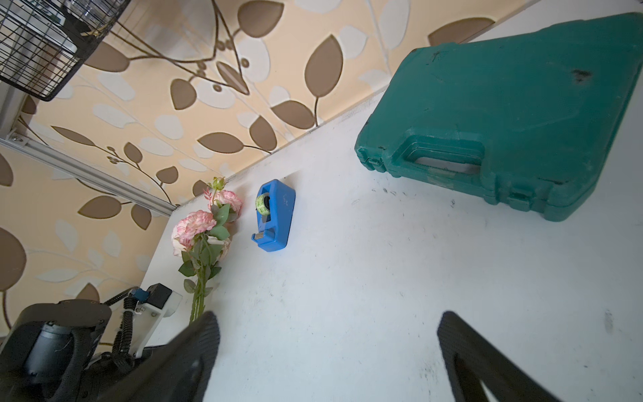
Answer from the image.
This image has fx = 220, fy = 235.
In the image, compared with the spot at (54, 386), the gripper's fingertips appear higher.
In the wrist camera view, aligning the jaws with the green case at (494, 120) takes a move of 0.17m to the right and 0.05m up.
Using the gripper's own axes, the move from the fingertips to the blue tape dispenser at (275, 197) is 0.10m to the left, 0.09m down and 0.30m forward.
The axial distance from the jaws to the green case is 0.17m.
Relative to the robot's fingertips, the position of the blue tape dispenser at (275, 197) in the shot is higher.
